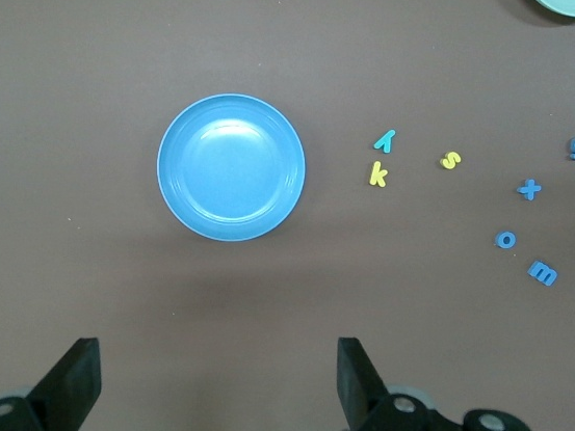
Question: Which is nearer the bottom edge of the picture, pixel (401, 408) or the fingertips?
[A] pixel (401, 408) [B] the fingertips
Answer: A

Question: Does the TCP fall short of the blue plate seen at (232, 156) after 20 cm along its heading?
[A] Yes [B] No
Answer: A

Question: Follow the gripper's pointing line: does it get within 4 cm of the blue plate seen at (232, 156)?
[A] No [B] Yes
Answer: A

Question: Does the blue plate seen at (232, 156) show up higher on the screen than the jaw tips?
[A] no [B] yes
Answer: B

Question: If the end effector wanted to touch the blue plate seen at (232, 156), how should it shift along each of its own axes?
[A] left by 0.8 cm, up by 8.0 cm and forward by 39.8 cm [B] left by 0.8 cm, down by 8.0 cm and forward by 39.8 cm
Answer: A

